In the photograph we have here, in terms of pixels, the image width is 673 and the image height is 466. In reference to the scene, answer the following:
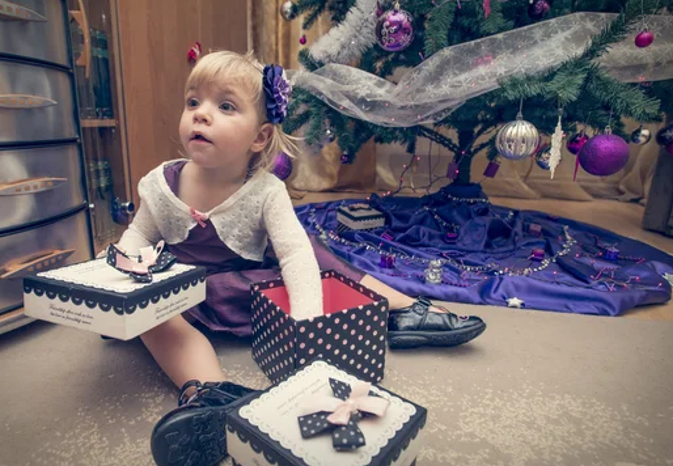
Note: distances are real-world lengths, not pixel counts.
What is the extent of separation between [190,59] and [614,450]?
6.08ft

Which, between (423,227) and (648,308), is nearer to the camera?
(648,308)

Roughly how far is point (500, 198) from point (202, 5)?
179 centimetres

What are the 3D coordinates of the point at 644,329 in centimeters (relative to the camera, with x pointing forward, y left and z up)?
(109, -73, -23)

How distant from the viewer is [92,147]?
59.0 inches

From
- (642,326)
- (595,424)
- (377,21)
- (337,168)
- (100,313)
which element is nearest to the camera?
(100,313)

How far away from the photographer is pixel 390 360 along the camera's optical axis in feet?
3.00

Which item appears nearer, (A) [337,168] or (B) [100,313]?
(B) [100,313]

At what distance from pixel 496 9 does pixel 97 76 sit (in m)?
1.29

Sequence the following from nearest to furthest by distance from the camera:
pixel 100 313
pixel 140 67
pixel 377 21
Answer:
pixel 100 313 < pixel 377 21 < pixel 140 67

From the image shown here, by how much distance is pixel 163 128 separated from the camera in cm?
175

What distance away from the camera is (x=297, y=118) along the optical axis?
1.62 m

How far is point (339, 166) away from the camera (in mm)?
2645

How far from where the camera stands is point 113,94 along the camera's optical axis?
153 cm

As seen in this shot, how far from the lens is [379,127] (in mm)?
1567

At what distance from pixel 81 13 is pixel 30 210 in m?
0.61

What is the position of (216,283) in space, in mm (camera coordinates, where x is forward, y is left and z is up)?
(909, 247, -104)

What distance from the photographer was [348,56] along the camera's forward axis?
1.49m

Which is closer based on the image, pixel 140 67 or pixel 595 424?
pixel 595 424

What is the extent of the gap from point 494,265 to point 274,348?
2.83 feet

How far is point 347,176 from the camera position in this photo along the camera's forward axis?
2.69 m

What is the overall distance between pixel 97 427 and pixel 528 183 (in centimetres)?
243

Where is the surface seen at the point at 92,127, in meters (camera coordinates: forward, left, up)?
(1.49, 0.84, 0.36)
